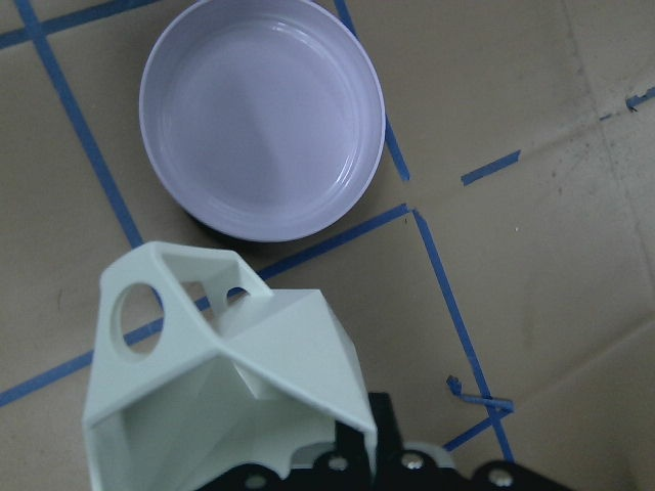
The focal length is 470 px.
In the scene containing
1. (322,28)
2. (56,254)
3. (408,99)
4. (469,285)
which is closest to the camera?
(56,254)

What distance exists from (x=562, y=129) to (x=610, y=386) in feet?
0.963

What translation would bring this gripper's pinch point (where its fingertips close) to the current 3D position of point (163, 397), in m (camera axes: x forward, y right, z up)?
(0.035, -0.082, -0.005)

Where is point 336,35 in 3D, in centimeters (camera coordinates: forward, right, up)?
(40.4, 0.4, 17.9)

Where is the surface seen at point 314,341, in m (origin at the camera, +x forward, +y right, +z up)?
(0.172, -0.006, -0.035)

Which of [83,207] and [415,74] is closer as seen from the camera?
[83,207]

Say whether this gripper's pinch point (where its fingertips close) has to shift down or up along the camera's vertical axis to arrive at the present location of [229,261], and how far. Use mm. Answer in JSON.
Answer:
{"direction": "up", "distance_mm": 50}

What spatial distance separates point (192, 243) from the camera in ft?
1.294

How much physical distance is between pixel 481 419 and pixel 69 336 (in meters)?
0.393

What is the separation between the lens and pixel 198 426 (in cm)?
21.1

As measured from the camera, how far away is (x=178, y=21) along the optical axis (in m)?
0.363

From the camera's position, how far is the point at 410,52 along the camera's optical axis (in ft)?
1.452

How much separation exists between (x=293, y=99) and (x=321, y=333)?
0.281 meters

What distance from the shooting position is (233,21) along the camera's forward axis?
0.387 meters

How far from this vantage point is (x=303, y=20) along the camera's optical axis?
40.0 cm

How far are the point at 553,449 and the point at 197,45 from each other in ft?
1.761

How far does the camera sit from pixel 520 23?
47.5 centimetres

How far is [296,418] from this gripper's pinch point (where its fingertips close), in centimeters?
6.0

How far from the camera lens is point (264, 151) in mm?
405

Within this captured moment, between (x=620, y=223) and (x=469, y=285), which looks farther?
(x=620, y=223)

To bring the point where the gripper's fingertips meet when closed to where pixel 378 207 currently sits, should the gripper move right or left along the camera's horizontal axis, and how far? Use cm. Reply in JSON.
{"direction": "right", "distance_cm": 3.1}

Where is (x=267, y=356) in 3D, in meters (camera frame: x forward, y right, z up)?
(0.158, -0.021, -0.037)

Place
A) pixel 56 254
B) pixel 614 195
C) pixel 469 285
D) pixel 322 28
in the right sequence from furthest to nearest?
1. pixel 614 195
2. pixel 469 285
3. pixel 322 28
4. pixel 56 254

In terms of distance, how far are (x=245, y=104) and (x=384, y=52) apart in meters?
0.140

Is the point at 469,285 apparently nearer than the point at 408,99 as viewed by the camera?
No

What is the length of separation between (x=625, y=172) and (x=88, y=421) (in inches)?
22.24

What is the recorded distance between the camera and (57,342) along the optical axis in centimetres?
36.9
